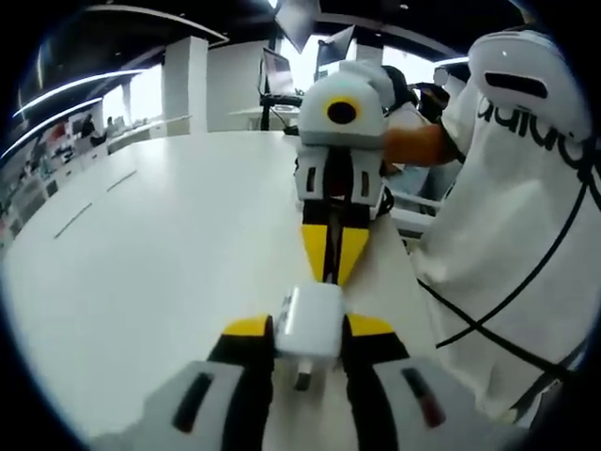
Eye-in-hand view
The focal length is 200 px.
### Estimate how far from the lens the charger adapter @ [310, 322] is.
around 9.1 cm

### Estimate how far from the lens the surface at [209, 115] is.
around 430.3 cm

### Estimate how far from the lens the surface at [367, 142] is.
around 15.9 cm

